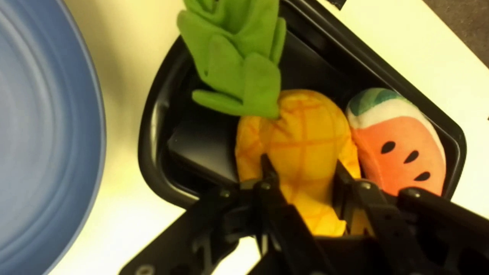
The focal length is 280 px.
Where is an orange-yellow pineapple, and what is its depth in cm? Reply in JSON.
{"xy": [305, 126], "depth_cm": 14.4}
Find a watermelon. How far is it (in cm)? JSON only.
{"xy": [401, 152], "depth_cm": 16.8}
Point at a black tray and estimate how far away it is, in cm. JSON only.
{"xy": [313, 65], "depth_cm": 20.0}
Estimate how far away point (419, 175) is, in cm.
17.6
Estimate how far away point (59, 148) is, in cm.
17.2
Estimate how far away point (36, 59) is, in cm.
15.6
